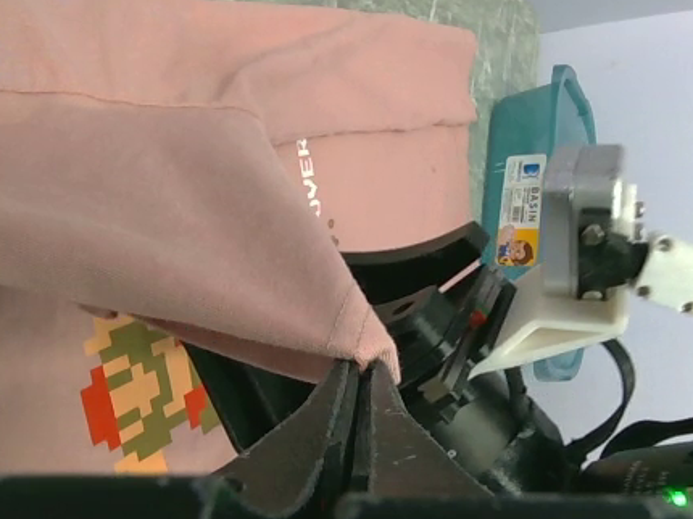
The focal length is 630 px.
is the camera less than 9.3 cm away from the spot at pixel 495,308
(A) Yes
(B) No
(B) No
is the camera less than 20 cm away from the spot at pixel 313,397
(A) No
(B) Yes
(B) Yes
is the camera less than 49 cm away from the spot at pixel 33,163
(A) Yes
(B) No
(A) Yes
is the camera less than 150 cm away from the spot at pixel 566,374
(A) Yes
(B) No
(A) Yes
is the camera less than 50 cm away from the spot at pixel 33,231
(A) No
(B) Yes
(B) Yes
